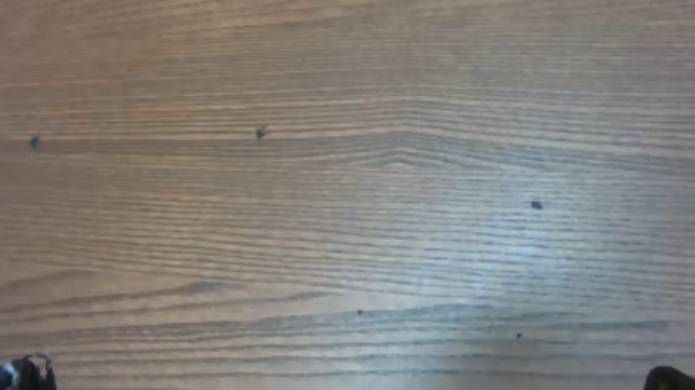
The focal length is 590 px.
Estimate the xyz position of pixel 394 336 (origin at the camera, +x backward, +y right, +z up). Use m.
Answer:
(-0.343, 0.027, -0.082)

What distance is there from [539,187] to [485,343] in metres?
0.09

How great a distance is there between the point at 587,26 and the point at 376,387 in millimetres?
244

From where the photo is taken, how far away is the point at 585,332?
0.32m

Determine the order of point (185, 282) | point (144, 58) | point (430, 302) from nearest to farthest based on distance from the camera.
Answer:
point (430, 302), point (185, 282), point (144, 58)

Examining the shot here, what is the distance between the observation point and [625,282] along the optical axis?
31.4 centimetres

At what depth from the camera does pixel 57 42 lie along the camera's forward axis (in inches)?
17.79

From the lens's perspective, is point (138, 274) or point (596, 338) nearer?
point (596, 338)

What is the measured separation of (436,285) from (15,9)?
399 millimetres

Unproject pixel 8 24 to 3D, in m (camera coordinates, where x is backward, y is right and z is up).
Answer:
(-0.470, -0.273, 0.137)

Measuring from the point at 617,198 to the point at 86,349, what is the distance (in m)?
0.35

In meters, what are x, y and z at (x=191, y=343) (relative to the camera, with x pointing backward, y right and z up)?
(-0.377, -0.099, -0.094)

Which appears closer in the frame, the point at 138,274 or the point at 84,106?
the point at 138,274

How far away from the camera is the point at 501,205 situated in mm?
338

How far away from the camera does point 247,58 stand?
40.2 centimetres

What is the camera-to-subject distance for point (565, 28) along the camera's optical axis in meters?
0.35

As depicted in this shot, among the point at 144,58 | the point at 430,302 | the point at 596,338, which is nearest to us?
the point at 596,338

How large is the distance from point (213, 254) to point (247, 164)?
63 millimetres

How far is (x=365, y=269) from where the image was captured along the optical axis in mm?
354

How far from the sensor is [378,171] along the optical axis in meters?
0.36

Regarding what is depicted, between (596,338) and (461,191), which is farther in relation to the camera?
(461,191)

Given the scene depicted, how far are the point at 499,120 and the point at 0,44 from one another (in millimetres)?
395

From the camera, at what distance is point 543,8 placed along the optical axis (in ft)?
1.15
